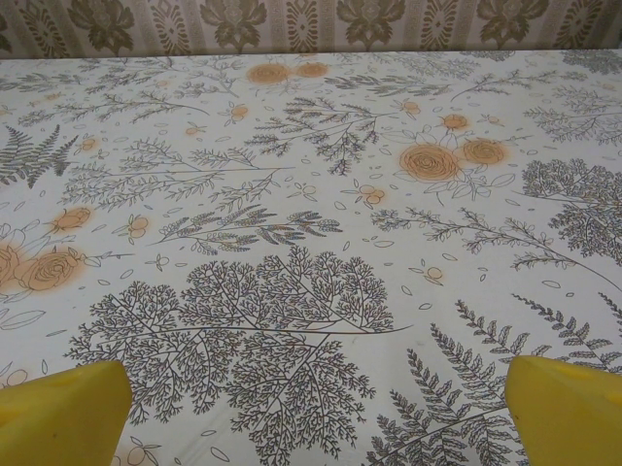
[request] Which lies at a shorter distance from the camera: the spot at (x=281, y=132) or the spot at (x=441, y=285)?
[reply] The spot at (x=441, y=285)
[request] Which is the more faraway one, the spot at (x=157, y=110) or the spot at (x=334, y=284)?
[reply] The spot at (x=157, y=110)
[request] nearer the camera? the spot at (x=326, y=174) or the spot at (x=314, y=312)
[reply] The spot at (x=314, y=312)
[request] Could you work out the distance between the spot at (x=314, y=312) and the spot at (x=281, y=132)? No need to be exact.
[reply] 0.16 meters
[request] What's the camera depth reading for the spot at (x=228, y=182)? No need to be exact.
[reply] 0.25 meters
